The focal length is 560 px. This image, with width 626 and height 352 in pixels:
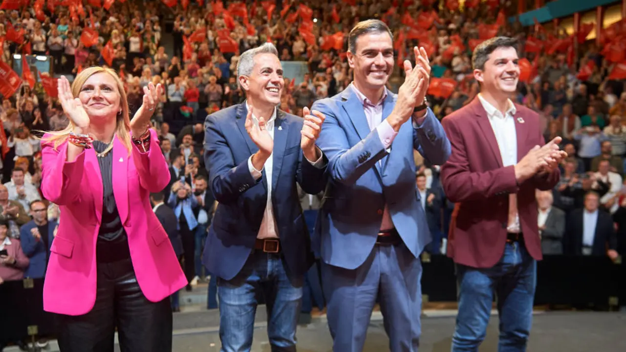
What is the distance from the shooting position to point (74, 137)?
6.11ft

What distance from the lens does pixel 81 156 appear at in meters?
1.86

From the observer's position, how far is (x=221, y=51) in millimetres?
10180

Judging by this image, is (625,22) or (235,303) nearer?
(235,303)

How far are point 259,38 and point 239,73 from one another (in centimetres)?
927

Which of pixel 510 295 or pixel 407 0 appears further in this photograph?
pixel 407 0

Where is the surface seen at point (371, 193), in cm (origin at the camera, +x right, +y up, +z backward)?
(23, -7, -217)

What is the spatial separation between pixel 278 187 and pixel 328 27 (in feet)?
34.9

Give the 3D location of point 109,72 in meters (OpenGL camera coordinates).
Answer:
(-0.76, 0.38, -2.08)

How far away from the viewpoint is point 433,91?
361 inches

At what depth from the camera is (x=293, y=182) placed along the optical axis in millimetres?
2277

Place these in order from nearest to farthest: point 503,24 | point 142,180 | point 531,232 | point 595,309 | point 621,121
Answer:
1. point 142,180
2. point 531,232
3. point 595,309
4. point 621,121
5. point 503,24

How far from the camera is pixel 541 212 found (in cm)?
535

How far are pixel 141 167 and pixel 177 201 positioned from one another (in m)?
3.78

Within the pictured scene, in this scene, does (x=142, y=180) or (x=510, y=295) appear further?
(x=510, y=295)

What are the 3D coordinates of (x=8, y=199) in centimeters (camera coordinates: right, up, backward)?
(-274, -21, -504)

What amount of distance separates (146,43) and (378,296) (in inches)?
363

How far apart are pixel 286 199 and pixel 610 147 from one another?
6.10 m

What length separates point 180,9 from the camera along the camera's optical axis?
11.9 meters

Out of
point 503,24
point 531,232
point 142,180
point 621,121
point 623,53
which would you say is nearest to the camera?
point 142,180

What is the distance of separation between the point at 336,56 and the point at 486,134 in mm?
8949

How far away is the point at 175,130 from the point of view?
27.3ft

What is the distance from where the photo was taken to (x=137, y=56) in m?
9.87
